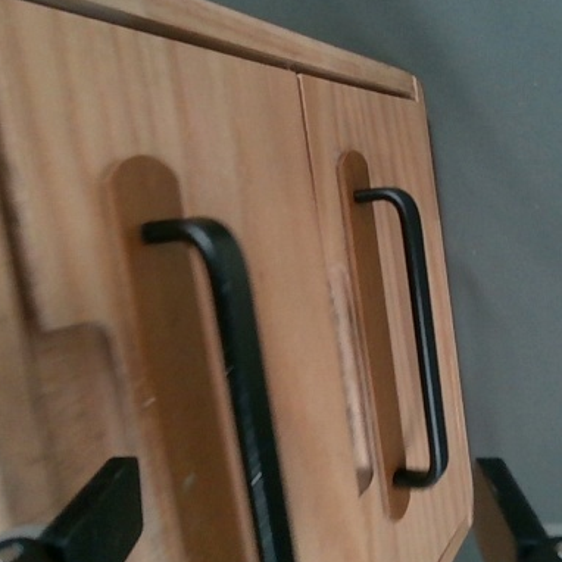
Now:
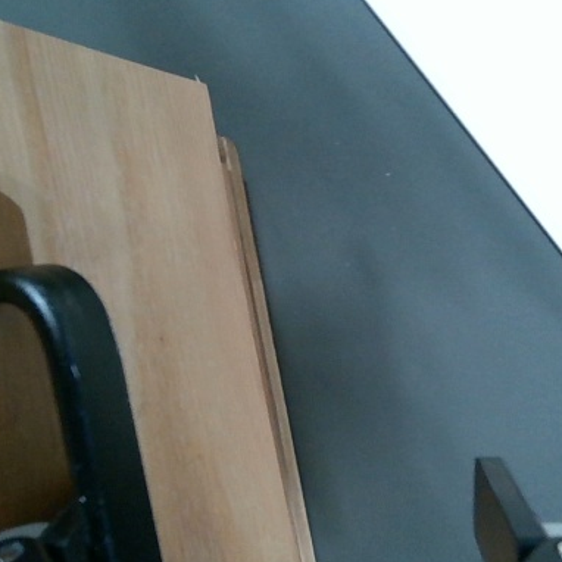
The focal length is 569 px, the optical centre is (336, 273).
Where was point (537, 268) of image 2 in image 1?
out of view
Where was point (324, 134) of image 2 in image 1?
[521, 74]
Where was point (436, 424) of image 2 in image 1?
out of view
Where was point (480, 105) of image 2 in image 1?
out of view
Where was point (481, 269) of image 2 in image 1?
out of view
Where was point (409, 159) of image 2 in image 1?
out of view
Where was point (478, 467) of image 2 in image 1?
on the gripper
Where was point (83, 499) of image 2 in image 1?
on the gripper
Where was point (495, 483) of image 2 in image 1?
on the gripper
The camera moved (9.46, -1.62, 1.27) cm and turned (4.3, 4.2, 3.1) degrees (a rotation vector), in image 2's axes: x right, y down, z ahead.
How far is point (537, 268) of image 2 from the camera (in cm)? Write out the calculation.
Same point in image 1: out of view, so can't triangulate
Estimated depth ≈ 32.9 cm
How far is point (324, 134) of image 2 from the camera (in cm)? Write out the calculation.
Same point in image 1: (521, 74)
Lens distortion: small
With the camera's turn undone = (521, 74) rotated by (-4.3, -4.2, -3.1) degrees = (463, 116)
Parallax in x = 463 − 324 = 139 px
Pixels from centre = 463 − 336 = 127 px
Depth = (focal length × move right − pixels from centre × move ahead) ÷ parallax = (569 × 9.46 − 127 × 1.27) ÷ 139 = (5382.74 − 161.29) ÷ 139 = 5221.45 ÷ 139 = 37.6 cm
